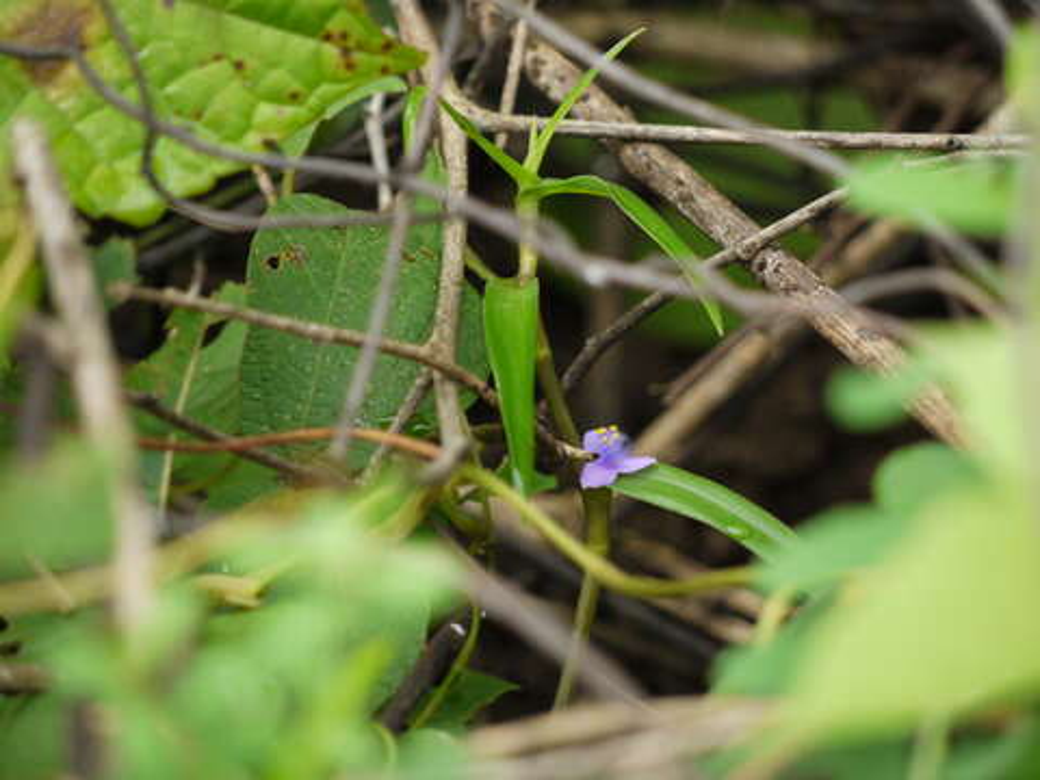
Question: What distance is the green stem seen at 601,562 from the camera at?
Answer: 28.4 centimeters

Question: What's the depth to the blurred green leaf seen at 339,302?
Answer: 36.0 centimeters

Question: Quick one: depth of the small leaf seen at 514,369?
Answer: 33.0 centimeters

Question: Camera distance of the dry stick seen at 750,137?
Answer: 33.3 centimeters

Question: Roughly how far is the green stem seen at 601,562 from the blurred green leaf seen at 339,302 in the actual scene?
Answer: 9.8 centimeters

